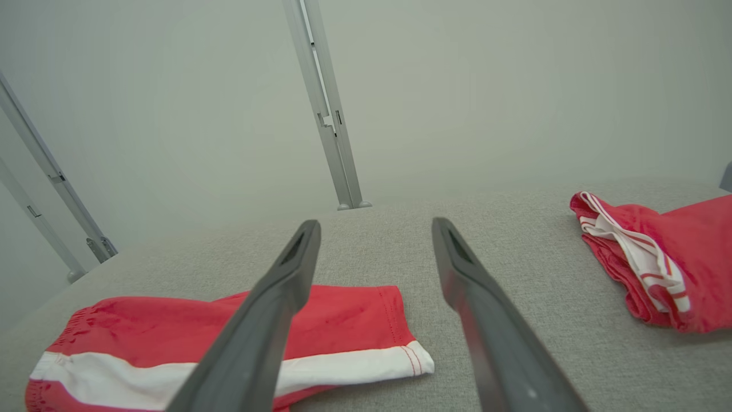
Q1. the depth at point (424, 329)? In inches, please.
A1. 9.5 in.

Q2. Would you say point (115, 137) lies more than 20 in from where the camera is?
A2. Yes.

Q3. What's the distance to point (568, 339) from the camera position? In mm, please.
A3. 210 mm.

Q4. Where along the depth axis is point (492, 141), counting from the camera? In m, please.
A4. 0.692 m.

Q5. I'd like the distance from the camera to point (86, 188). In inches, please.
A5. 38.5 in.

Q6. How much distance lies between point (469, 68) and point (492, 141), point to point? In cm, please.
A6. 17.9 cm.

